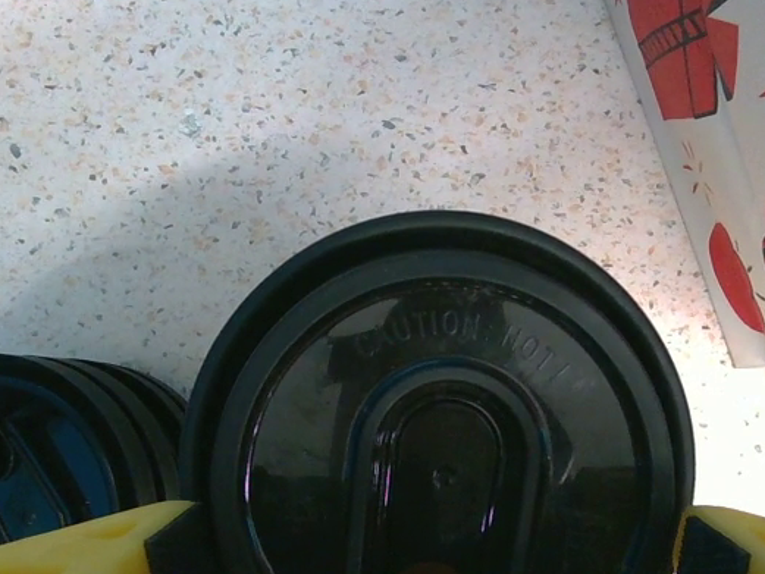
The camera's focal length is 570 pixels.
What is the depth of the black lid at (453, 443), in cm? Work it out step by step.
Physical size ~ 8.6 cm
Opposite edges: (182, 445), (690, 442)
Apparent size = sqrt((690 - 182)**2 + (445 - 442)**2) = 508 px
Depth = focal length * physical size / apparent size = 570 * 8.6 / 508 = 9.6 cm
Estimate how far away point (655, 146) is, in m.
0.217
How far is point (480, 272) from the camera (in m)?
0.096
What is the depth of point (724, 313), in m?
0.209
